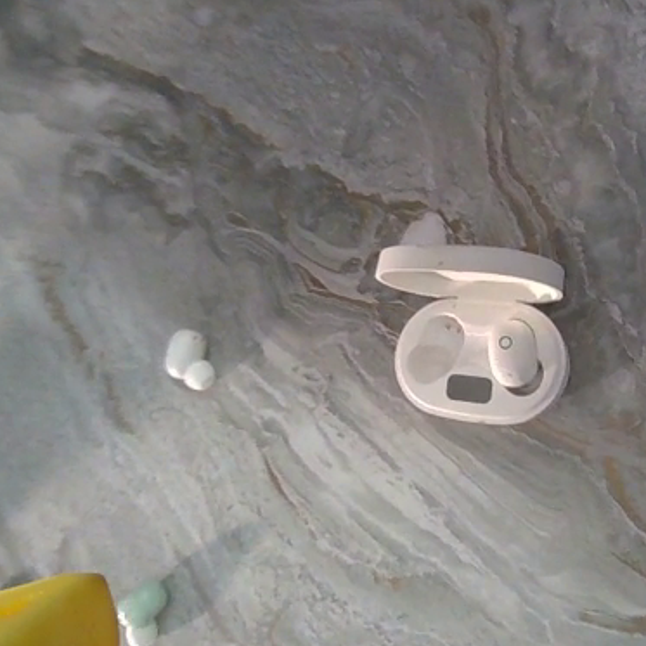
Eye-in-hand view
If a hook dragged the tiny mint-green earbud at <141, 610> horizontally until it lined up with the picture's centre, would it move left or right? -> Right
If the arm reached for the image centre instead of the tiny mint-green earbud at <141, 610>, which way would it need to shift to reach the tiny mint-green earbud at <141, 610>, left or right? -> Left
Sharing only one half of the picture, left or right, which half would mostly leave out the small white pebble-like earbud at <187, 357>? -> Right
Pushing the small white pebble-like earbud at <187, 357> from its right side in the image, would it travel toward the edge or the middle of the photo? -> The edge
